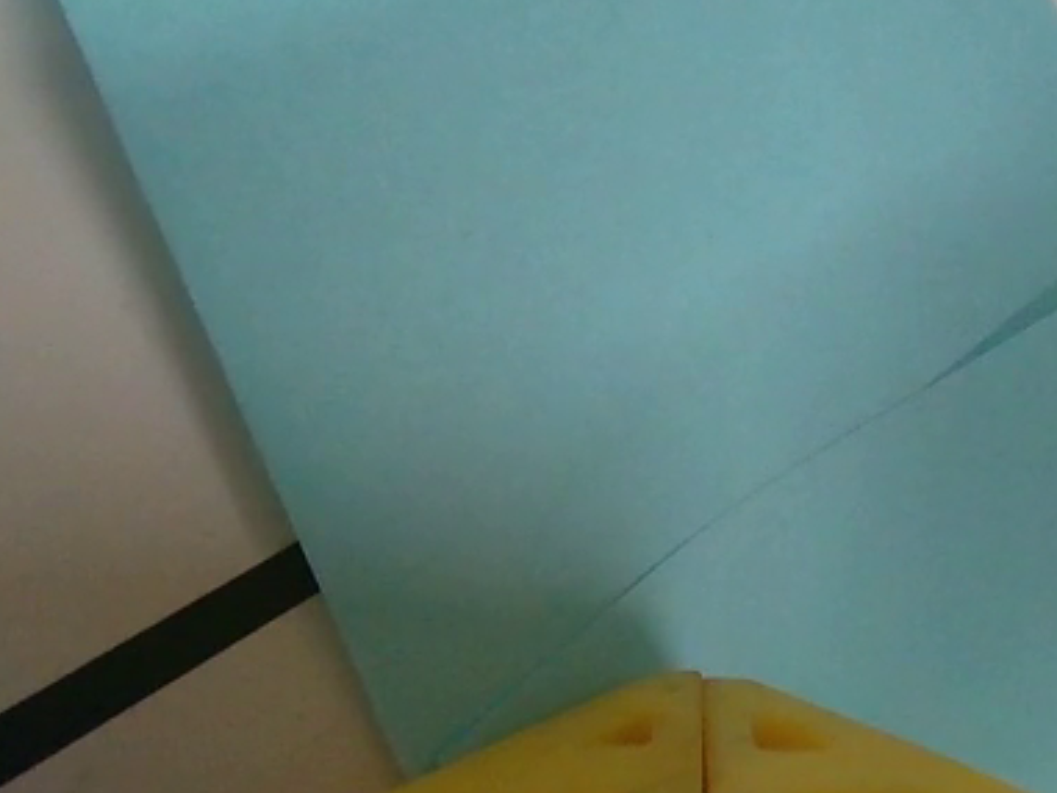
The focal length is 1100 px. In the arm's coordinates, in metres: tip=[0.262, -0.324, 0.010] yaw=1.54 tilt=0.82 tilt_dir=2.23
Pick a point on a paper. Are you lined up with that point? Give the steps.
Paper: at (700, 286)
Going straight down, the gripper lands at: (675, 729)
Gap right in the image: about 0.002 m
Gap up in the image: about 0.039 m
Image right, in the arm's axes = (cos(yaw), sin(yaw)) = (cos(1.54), sin(1.54)) = (0.031, 1.000)
Image up, in the arm's axes = (-sin(yaw), cos(yaw)) = (-1.000, 0.031)
Move = gap right * image right + gap up * image up = 0.002 * (0.031, 1.000) + 0.039 * (-1.000, 0.031) = (-0.039, 0.003) m
Goal = tip + move = (0.262, -0.324) + (-0.039, 0.003) = (0.223, -0.321) m
Length of the move = sqrt((-0.039)^2 + 0.003^2) = 0.039 m
Lined up (within 0.02 m)? 0.039 >= 0.02, so no
